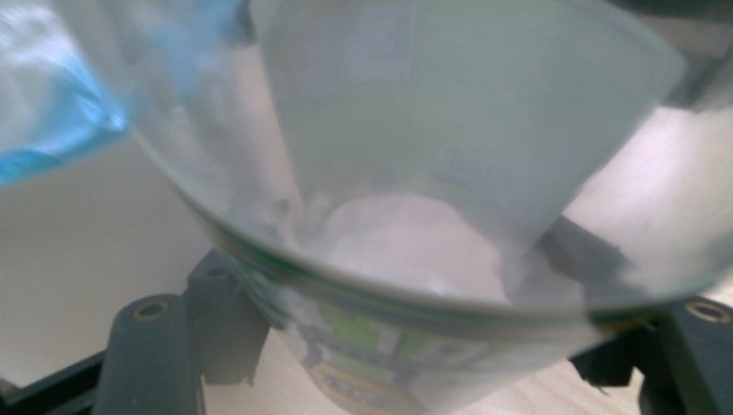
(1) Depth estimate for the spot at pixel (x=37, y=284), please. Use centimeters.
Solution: About 17.5 centimeters.
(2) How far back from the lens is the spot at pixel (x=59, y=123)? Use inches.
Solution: 4.4 inches, roughly.
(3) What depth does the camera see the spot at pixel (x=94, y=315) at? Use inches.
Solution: 7.4 inches.
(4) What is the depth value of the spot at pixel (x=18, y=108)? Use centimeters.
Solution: Somewhere near 11.2 centimeters.
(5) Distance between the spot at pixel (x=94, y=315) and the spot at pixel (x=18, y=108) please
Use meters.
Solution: Estimated: 0.119 meters.
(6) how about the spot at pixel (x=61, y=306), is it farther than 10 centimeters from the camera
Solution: yes
